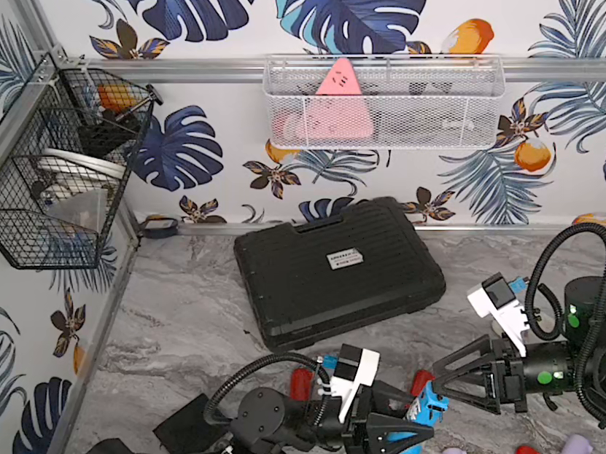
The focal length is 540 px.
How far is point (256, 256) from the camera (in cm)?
110.2
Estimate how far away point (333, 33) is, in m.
0.920
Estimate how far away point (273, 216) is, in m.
1.284
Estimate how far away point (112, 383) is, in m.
0.999
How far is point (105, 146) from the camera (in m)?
0.947
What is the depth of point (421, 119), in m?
0.974
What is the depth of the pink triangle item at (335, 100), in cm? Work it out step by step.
True span ≈ 13.2 cm
Edge pixels: (335, 59), (335, 140)
Span in the image = 140 - 59 = 81 px
Depth = focal length × true span / span in the image = 540 × 13.2 / 81 = 88.0 cm
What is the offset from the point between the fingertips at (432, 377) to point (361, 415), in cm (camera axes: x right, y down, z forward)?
-8.6, 4.2, -1.5
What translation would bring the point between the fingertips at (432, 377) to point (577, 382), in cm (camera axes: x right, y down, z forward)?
14.1, -0.8, -8.2
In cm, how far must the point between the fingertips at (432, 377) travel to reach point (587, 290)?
20.1
